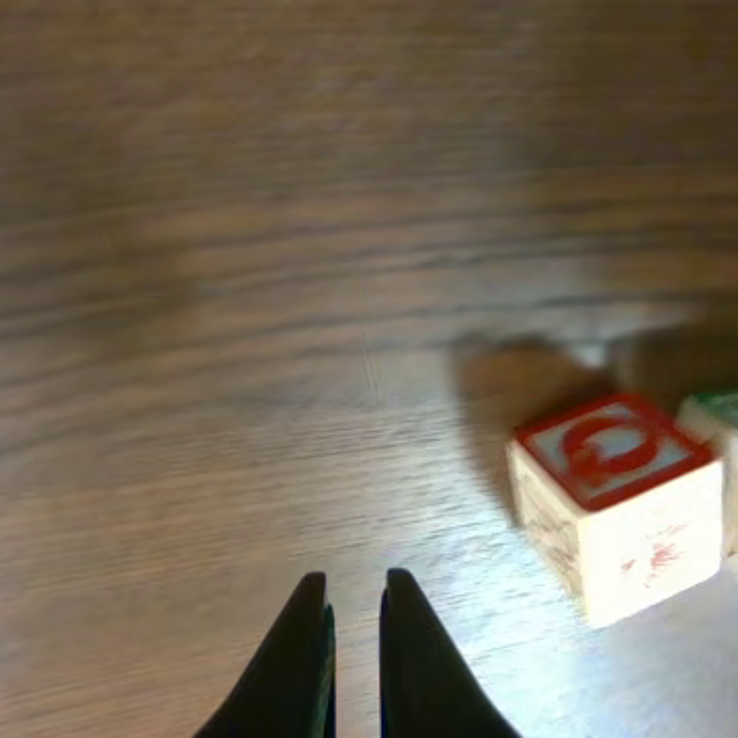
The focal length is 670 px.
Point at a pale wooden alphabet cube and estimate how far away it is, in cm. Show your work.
Pixel: (613, 478)
Edge pixels: (581, 408), (667, 597)
Size in pixels = √((667 - 581)² + (597 - 408)²) = 208 px
True size ≈ 4.1 cm
Distance from the camera = focal length × true size / size in pixels = 670 × 4.1 / 208 = 13.2 cm
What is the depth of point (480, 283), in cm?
12.6
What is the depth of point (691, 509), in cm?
12.5
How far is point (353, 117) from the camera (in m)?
0.107
